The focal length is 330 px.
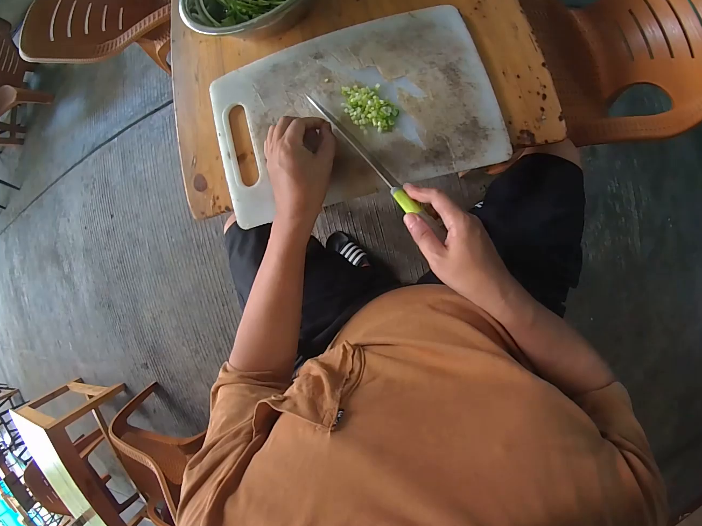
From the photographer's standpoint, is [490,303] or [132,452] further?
[132,452]

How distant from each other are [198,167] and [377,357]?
390mm

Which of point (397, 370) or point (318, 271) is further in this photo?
point (318, 271)

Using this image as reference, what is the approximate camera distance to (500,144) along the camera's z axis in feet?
1.248

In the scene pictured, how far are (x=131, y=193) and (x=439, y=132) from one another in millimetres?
1319

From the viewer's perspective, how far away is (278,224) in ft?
1.295

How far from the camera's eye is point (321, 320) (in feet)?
1.677

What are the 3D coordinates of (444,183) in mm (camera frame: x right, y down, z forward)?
(290, -244, 975)

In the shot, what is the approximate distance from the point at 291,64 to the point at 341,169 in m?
0.179

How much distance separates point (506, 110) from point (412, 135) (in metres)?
0.142

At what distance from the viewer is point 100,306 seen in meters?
1.280

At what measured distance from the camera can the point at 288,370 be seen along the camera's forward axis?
40.8 centimetres

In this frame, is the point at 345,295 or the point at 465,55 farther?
the point at 345,295

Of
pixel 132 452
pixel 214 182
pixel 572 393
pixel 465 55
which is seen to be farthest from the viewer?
pixel 132 452

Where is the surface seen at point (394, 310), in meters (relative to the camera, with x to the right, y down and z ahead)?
(0.051, 0.055, 0.383)

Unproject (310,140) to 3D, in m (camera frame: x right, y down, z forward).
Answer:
(-0.052, -0.157, 0.401)

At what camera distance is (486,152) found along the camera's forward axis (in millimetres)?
388

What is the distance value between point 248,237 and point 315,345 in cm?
23.7

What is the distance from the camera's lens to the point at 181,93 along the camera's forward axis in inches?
18.00

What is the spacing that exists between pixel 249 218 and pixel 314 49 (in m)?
0.267

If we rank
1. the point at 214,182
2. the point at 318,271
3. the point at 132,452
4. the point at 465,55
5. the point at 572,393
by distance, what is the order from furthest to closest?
the point at 132,452 > the point at 318,271 > the point at 214,182 > the point at 465,55 > the point at 572,393

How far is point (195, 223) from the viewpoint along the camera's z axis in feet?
3.692

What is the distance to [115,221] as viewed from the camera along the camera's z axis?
1.197 meters
